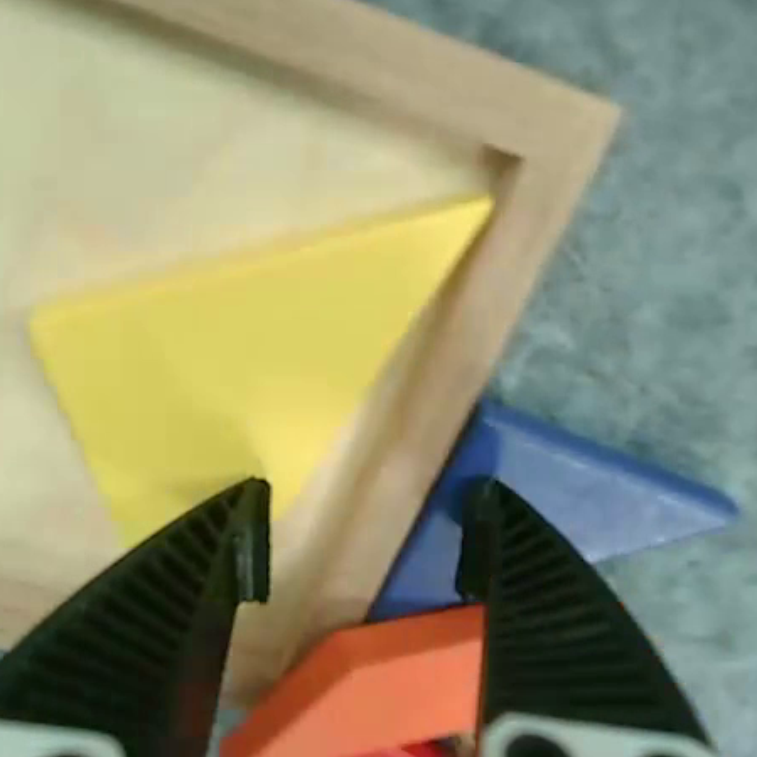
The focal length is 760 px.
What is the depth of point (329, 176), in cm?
10.8
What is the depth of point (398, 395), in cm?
11.8
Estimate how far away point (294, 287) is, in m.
0.11
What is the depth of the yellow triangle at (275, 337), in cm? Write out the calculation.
Physical size ≈ 3.8 cm
Edge pixels: (254, 248), (310, 478)
Apparent size = √((310 - 254)² + (478 - 248)²) = 237 px
Depth = focal length × physical size / apparent size = 760 × 3.8 / 237 = 12.2 cm
